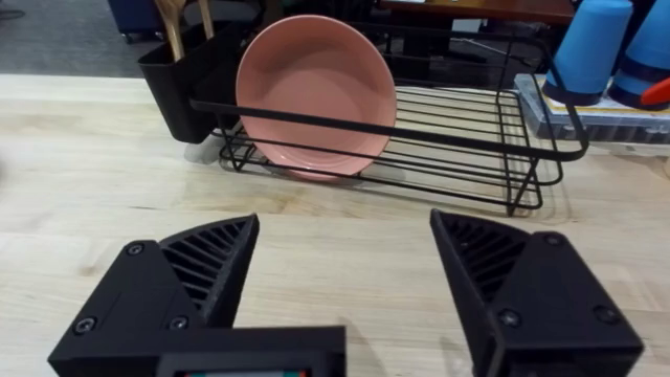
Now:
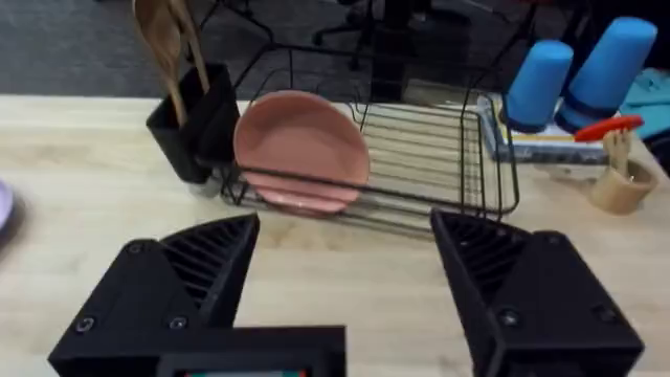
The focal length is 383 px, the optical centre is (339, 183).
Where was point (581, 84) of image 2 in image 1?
[641, 44]
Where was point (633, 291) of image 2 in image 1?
out of view
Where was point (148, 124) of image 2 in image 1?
[139, 61]
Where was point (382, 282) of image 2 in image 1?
[412, 254]
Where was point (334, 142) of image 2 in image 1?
[355, 86]
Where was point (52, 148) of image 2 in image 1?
[41, 116]
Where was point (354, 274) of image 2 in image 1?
[376, 245]
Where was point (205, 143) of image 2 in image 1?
[205, 93]
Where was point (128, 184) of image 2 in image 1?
[116, 149]
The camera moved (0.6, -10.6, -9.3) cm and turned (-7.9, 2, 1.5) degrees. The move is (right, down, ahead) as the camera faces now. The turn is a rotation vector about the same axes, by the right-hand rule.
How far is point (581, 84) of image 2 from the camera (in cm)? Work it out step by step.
In image 1: (641, 44)
Lens distortion: small
With the camera's turn undone = (641, 44) rotated by (7.9, -2, -1.5) degrees = (633, -23)
Shift in y = -23 − 84 = -107 px
Pixels from centre = -23 − 183 = -206 px
Depth = (focal length × move down − pixels from centre × move ahead) / shift = (383 × (-10.6) − (-206) × (-9.3)) / (-107) = (-4059.8 − 1915.8) / (-107) = -5975.6 / (-107) = 55.8 cm
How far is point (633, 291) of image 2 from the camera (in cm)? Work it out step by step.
In image 1: out of view, so can't triangulate
Estimated depth ≈ 46.1 cm
